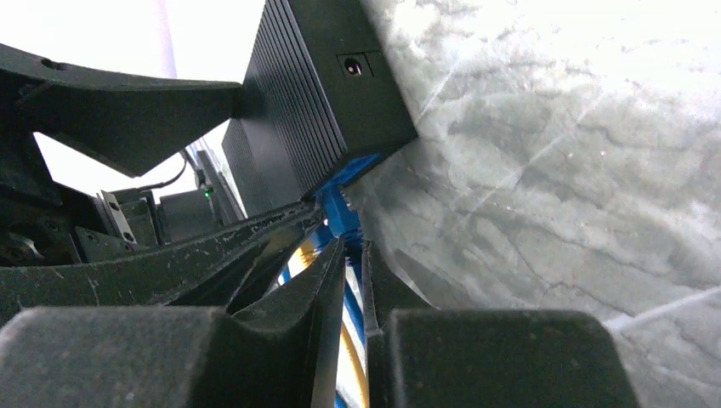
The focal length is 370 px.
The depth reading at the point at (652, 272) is 7.3 cm.
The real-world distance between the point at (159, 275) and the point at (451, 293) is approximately 9.3 cm.
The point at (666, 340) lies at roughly 7.3 cm from the camera.
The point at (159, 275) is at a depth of 11.0 cm.
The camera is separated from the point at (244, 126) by 18.9 cm.
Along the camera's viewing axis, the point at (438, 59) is 10.9 cm out.
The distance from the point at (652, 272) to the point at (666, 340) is 1.4 cm.
